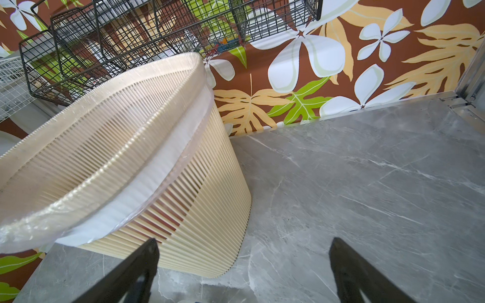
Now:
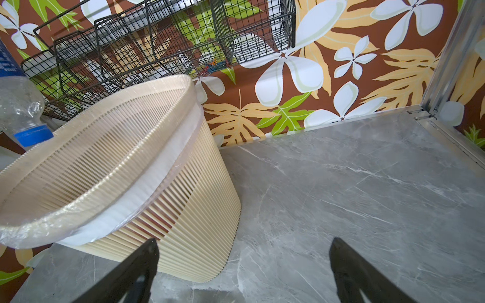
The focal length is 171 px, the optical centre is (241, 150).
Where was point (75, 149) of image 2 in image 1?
[76, 137]
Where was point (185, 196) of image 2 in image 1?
[194, 190]
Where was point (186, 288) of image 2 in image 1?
[195, 283]
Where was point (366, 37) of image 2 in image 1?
[399, 10]
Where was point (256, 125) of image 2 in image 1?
[267, 113]
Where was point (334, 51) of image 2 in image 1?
[360, 28]
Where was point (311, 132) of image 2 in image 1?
[328, 122]
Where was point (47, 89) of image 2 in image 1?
[48, 73]
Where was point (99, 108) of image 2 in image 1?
[100, 92]
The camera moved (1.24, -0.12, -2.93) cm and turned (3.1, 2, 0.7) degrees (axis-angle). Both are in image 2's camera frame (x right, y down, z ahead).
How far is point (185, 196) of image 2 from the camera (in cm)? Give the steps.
Same point in image 1: (194, 190)
Lens distortion: small
Without the rotation = (194, 190) rotated by (-3.1, -2, -0.7) degrees = (187, 201)
Parallax in y = 201 − 196 = 5 px, too small to triangulate
Depth by eye ≈ 22.4 cm
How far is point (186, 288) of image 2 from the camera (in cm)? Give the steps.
Same point in image 1: (195, 283)
Lens distortion: small, but non-square pixels can throw off triangulation
Depth by eye ≈ 34.3 cm
